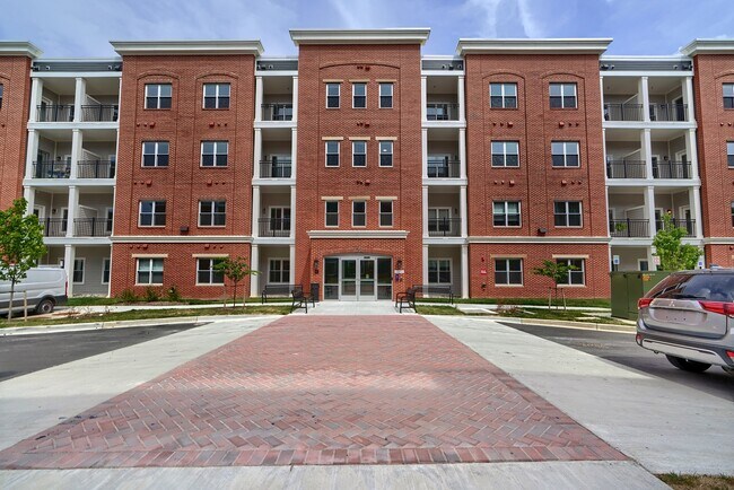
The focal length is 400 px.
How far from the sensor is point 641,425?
4.43 meters

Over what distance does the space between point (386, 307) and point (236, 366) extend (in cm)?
1246

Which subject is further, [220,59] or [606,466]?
[220,59]

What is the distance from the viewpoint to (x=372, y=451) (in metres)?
3.66

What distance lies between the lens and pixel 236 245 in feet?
81.6

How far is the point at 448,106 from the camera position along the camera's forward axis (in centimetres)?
2761

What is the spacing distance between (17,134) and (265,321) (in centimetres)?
2480

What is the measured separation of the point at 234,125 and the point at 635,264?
2840 cm

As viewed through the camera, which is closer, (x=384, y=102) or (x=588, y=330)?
(x=588, y=330)

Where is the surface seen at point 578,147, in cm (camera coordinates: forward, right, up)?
(2550, 1363, 629)

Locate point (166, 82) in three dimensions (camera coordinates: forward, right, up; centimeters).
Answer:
(2614, -1323, 1069)

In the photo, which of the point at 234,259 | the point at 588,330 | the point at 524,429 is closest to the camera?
the point at 524,429

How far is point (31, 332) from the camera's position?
1267 cm

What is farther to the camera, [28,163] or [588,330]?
[28,163]

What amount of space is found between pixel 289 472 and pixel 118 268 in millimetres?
26202

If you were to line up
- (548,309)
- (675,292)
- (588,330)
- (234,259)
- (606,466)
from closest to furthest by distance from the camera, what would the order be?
1. (606,466)
2. (675,292)
3. (588,330)
4. (548,309)
5. (234,259)

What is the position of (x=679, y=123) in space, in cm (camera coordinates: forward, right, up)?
(2559, 2017, 784)

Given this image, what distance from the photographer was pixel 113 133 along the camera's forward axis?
27172 mm

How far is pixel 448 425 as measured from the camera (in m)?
4.30

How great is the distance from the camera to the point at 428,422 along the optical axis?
4.37m

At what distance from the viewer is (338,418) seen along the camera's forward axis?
14.7 ft

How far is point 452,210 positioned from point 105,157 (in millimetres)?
24684

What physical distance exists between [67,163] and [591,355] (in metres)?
33.5
